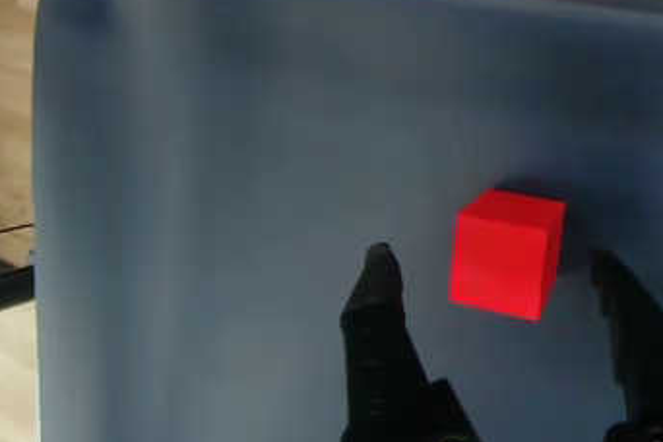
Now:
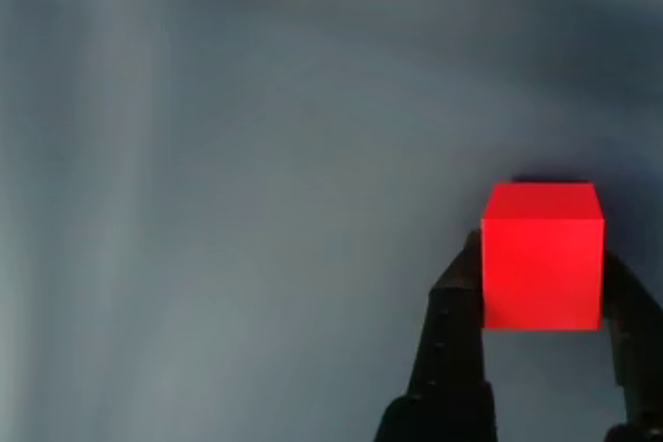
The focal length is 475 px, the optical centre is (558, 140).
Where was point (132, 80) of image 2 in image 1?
[173, 148]
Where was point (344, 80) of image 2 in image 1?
[353, 126]
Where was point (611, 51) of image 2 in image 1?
[581, 71]
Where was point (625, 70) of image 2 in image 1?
[595, 87]
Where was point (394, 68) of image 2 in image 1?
[395, 110]
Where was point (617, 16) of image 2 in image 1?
[582, 40]
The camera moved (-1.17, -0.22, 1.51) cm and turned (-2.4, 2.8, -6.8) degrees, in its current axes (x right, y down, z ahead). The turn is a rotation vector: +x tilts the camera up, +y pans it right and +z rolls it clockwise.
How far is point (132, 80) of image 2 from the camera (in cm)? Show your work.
Match in image 1: (173, 148)
Lens distortion: small
Corrected for the turn = (173, 148) rotated by (2.4, -2.8, 6.8) degrees = (135, 79)
Parallax in x = 135 - 132 = 3 px, too small to triangulate
Estimated depth ≈ 15.0 cm
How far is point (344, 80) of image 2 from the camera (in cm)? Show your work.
Match in image 1: (353, 126)
Lens distortion: small
Corrected for the turn = (353, 126) rotated by (2.4, -2.8, 6.8) degrees = (329, 79)
Parallax in x = 329 - 344 = -15 px
Pixels from centre = 329 - 558 = -229 px
Depth = (focal length · move right - pixels from centre · move ahead) / parallax = (475 · (-1.17) - (-229) · 1.51) / (-15) = (-555.75 - (-345.79)) / (-15) = -209.96 / (-15) = 14.0 cm
